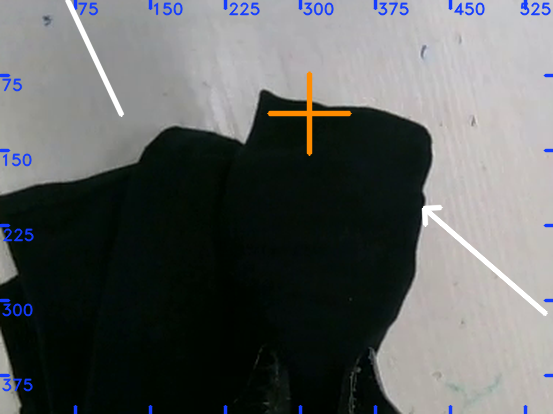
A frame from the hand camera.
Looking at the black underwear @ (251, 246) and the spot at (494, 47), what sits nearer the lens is the black underwear @ (251, 246).
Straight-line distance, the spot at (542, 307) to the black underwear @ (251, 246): 12.5cm.
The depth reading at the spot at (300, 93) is 18.6cm.
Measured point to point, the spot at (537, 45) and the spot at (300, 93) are 11.1cm apart.
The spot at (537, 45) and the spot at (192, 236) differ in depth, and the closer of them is the spot at (192, 236).
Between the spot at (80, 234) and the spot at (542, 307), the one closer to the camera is the spot at (80, 234).
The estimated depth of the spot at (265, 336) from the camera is 13.3cm.
